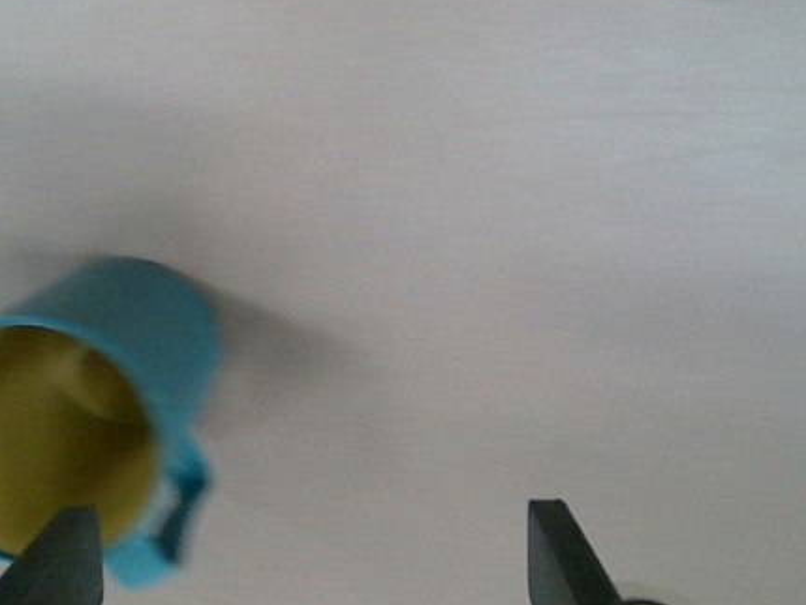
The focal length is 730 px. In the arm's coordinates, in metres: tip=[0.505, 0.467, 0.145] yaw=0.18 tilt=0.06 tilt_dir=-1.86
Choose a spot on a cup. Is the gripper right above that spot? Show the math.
Cup: pixel (55, 403)
Spot straight below the gripper: (344, 334)
Gap right in the picture ≈ -0.117 m
Gap up in the picture ≈ -0.023 m
Picture right, in the arm's axes = (cos(yaw), sin(yaw)) = (cos(0.18), sin(0.18)) = (0.984, 0.179)
Picture up, in the arm's axes = (-sin(yaw), cos(yaw)) = (-0.179, 0.984)
Move = gap right · picture right + gap up · picture up = -0.117 · (0.984, 0.179) + (-0.023) · (-0.179, 0.984) = (-0.111, -0.044) m
Goal = tip + move = (0.505, 0.467) + (-0.111, -0.044) = (0.394, 0.423) m
Length of the move = √((-0.111)² + (-0.044)²) = 0.119 m
Lined up (within 0.02 m)? 0.119 ≥ 0.02, so no
